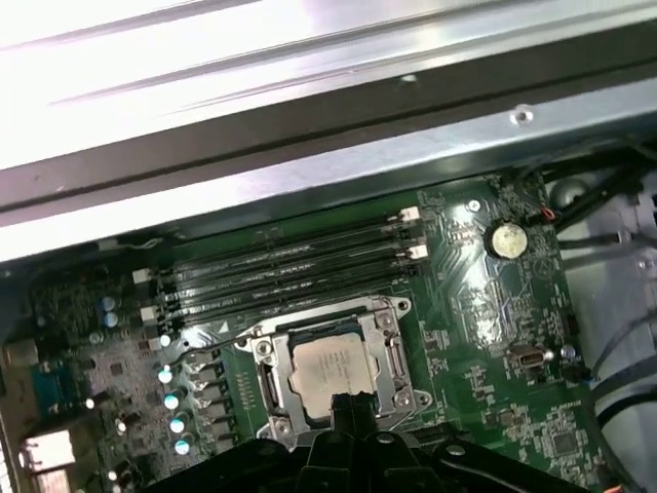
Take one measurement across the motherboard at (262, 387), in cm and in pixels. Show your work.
Physical span ≈ 30.2 cm
Edge pixels: (33, 433), (576, 325)
Span in the image = √((576 - 33)² + (433 - 325)²) = 554 px
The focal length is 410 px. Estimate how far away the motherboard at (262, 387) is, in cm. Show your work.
Depth = focal length · physical span / span in the image = 410 · 30.2 / 554 = 22.4 cm
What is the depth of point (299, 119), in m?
0.082
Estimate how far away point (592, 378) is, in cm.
22.6
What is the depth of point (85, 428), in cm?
22.2
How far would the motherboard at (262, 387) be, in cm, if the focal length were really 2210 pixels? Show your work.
Depth = focal length · physical span / span in the image = 2210 · 30.2 / 554 = 120.5 cm
